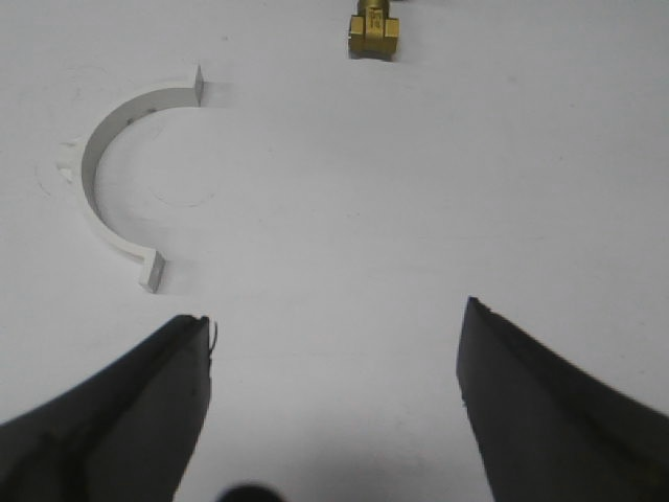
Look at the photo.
What is the depth value of the point at [205, 291]? Roughly is fine.
It's about 30 cm away.
Which object has the greater depth, the point at [48, 476] or the point at [341, 286]?
The point at [341, 286] sits farther back.
Please estimate how far the point at [341, 286] lies from the point at [48, 476]. Roughly is fine.
The distance is about 25 cm.
The point at [548, 224] is less than 20 cm from camera, true? Yes or no?
No
60 cm: is the point at [236, 450] farther than that from the camera? Yes or no?
No
Estimate depth: the point at [560, 267]. Roughly is fine.
About 32 cm from the camera.
Estimate the distance from the camera to the point at [454, 70]. Roughly is fine.
It's about 38 cm away.
Please compute the straight-line distance between the point at [205, 291] and the point at [454, 70]. Roughly is fine.
About 24 cm.
